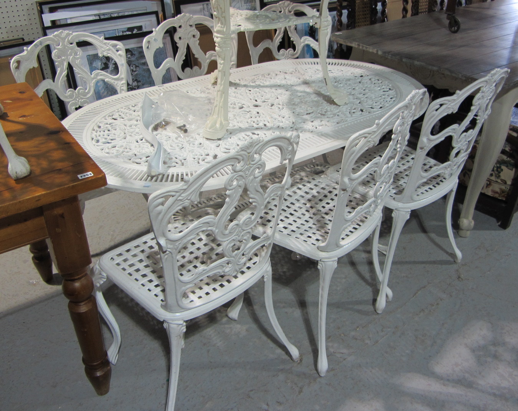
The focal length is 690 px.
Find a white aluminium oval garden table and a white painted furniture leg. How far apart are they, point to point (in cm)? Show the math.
White aluminium oval garden table: at (249, 118), depth ~ 245.3 cm
White painted furniture leg: at (322, 308), depth ~ 232.0 cm
Offset across the image ~ 70.5 cm
Depth offset = 245.3 - 232.0 = 13.3 cm
Total distance = sqrt(offset across the image**2 + depth offset**2) = sqrt(70.5**2 + 13.3**2) = 71.7 cm
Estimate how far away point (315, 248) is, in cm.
226.2
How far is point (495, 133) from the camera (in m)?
2.752
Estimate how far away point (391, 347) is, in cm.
247.4
